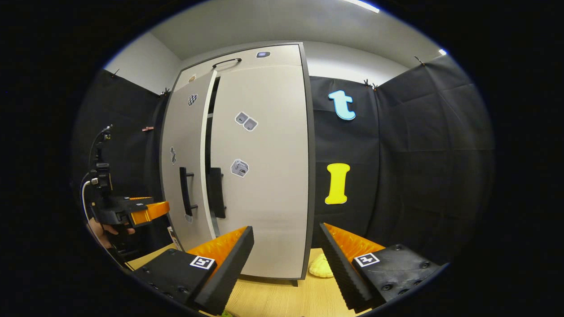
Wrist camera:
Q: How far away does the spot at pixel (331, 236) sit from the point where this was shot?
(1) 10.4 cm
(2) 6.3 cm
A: 1
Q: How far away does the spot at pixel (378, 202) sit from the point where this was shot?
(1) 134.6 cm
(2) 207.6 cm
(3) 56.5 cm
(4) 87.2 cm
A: 4
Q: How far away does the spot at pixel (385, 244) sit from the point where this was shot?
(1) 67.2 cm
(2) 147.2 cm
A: 1
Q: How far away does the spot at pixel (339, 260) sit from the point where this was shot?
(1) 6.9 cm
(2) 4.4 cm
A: 1
